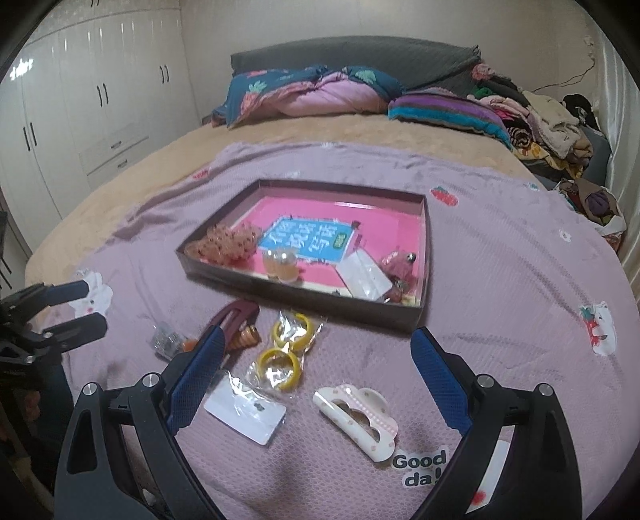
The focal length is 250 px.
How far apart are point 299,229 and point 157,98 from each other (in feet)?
8.87

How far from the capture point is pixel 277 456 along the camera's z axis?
0.15 meters

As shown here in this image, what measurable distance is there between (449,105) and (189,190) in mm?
1121

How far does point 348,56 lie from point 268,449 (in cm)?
224.0

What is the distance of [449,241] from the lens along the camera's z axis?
308 millimetres

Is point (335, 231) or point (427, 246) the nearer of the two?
point (427, 246)

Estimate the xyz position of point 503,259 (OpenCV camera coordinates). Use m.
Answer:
(0.257, -0.005, 0.270)

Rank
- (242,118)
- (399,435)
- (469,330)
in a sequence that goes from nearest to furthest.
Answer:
(399,435)
(469,330)
(242,118)

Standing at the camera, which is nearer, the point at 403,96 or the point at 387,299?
the point at 387,299

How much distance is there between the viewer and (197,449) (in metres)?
0.14

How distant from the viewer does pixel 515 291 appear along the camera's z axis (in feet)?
0.76

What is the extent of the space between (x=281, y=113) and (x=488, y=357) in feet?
4.65

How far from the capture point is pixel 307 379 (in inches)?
7.75

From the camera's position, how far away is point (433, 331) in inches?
8.50

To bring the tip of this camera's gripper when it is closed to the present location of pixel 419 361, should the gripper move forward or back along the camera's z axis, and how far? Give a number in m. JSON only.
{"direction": "back", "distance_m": 0.029}

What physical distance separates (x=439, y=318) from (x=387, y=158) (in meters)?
0.45

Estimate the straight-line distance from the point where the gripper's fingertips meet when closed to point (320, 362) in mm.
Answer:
95

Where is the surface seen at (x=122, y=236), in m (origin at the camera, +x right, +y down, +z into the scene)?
(-0.422, -0.058, 0.406)

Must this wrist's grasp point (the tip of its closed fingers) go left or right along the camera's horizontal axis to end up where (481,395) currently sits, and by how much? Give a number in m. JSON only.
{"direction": "right", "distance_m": 0.053}

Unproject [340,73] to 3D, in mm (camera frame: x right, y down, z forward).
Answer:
(126, -1063, 1077)

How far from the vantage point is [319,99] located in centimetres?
107.8

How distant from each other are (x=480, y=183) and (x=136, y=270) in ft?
2.31

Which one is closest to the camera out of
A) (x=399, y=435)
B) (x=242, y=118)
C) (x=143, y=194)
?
(x=399, y=435)

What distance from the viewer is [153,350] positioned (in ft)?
0.73

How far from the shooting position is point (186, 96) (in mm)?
2060

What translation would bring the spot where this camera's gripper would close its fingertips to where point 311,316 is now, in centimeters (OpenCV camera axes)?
(-0.7, 1.8, 11.6)

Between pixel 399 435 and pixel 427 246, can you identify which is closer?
pixel 399 435
